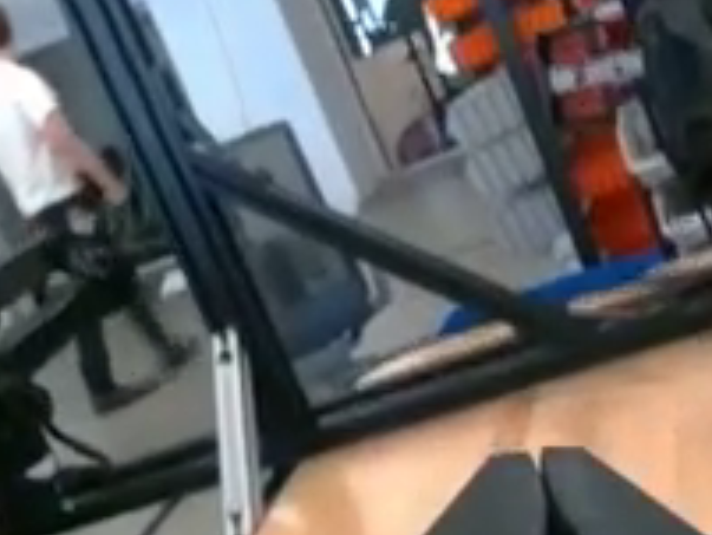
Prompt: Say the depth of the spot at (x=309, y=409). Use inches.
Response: 33.2 inches.

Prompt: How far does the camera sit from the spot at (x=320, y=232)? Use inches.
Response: 30.9 inches.

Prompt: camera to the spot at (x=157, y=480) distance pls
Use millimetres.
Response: 874 millimetres.

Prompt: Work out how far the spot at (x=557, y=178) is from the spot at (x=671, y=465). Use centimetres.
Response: 231.3 centimetres.

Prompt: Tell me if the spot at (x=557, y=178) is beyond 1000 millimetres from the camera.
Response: Yes.

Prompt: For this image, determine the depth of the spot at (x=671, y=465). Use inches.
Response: 22.9 inches.

